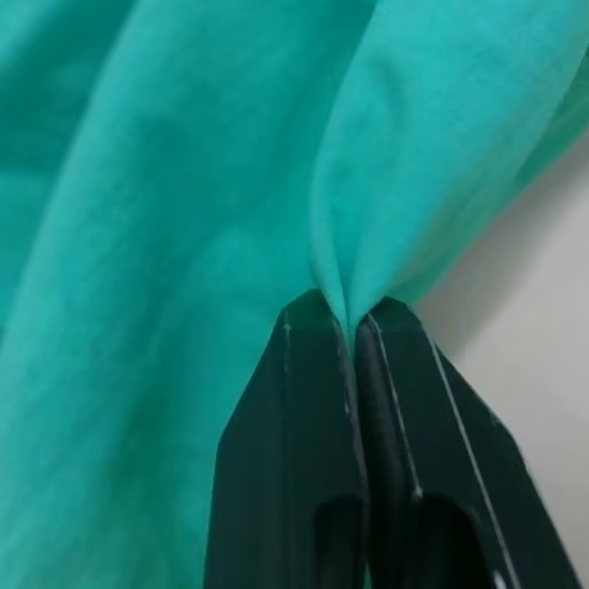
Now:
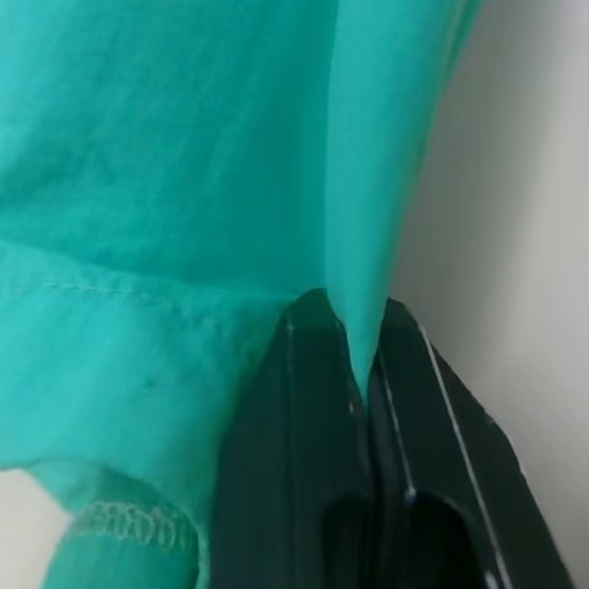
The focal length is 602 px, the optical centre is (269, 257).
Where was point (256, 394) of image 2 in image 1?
on the gripper
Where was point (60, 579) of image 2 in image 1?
out of view
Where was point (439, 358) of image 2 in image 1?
on the gripper
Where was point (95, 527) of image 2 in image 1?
out of view
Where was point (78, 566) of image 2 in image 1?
out of view
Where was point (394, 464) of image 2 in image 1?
on the gripper
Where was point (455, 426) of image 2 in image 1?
on the gripper
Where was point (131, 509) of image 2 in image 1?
out of view
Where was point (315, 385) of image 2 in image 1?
on the gripper
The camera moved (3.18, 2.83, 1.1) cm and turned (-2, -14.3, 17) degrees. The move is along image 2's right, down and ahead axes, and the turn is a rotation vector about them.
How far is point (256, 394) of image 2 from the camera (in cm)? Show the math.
Match in image 1: it moves with the camera, so can't triangulate
Depth ≈ 6.8 cm
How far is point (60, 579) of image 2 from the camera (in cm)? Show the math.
Match in image 1: out of view, so can't triangulate
Depth ≈ 8.0 cm
